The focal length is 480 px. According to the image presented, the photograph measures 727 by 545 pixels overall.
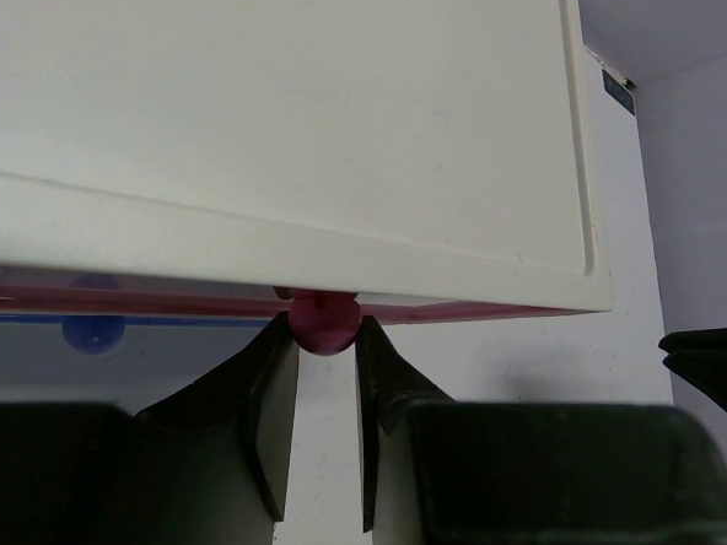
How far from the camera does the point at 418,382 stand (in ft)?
0.30

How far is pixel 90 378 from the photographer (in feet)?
0.63

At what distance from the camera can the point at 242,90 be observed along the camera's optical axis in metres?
0.07

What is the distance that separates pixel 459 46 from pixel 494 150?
0.085 feet

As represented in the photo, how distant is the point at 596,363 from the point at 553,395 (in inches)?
3.93

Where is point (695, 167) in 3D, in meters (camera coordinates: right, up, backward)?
(0.479, 0.152, -0.707)

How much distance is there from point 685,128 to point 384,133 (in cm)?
80.7

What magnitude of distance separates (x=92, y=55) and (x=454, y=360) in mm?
323

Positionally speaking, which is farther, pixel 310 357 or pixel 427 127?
pixel 310 357

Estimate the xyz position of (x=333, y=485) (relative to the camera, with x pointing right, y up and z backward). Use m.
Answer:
(-0.017, -0.117, -0.264)

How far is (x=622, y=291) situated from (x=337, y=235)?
0.59 meters

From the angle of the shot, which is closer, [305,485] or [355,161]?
[355,161]

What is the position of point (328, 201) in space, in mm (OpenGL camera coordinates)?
(-6, 12, -80)

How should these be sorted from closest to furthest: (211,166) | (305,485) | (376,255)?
(211,166) → (376,255) → (305,485)

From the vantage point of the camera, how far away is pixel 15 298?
0.371 feet

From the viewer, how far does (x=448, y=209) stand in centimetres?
10.2

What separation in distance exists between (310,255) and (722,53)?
33.84 inches

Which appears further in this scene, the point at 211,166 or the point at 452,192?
the point at 452,192

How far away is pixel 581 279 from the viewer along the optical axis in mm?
139

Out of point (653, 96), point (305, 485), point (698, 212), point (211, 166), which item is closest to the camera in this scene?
point (211, 166)

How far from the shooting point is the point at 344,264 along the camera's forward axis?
0.263 feet

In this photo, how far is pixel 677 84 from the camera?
0.74 m

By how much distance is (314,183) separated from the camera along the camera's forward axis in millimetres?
78
